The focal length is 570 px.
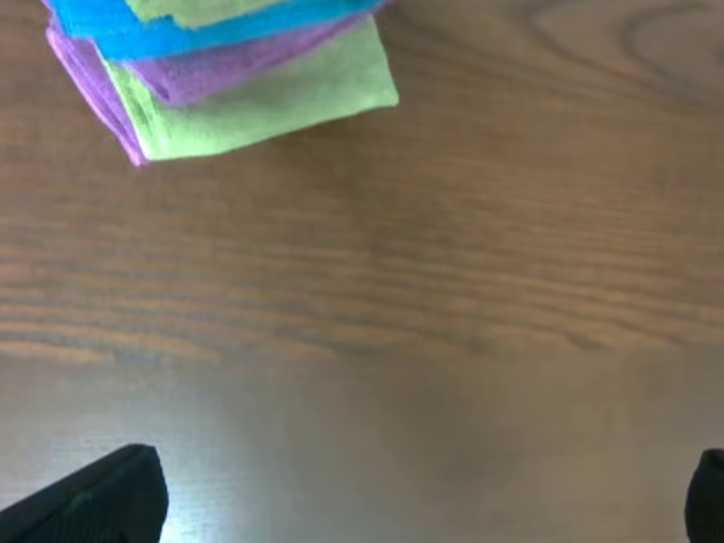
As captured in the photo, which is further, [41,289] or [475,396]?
[475,396]

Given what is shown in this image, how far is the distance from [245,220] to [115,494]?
0.936ft

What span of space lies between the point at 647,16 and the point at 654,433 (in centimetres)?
33.1

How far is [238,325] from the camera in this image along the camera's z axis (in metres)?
0.359

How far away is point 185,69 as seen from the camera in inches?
11.29

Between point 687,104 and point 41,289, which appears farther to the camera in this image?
point 687,104

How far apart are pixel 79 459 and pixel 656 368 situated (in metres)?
0.396

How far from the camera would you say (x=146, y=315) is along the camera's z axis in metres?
0.348

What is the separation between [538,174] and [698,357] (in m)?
0.198

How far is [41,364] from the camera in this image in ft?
1.101

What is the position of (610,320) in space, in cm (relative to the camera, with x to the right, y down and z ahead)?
(18.8, 3.7, 41.4)

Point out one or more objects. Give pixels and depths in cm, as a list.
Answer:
- purple cloth [234,64]: 29.8 cm
- blue cloth [118,21]: 26.5 cm

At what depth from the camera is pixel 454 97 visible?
397mm

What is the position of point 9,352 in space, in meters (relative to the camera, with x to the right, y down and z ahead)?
(-0.193, 0.045, 0.333)

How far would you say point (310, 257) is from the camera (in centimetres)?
37.0

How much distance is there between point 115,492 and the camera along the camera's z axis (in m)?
0.087

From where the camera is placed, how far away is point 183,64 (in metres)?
0.287

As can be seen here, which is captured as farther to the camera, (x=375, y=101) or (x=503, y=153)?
(x=503, y=153)
